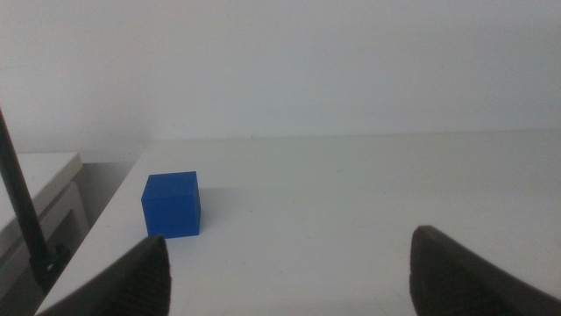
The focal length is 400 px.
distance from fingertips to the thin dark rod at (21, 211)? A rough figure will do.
42 cm
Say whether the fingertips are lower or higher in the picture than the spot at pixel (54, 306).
higher
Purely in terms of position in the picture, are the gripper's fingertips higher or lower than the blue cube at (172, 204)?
lower
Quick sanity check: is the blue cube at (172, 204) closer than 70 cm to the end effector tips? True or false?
true
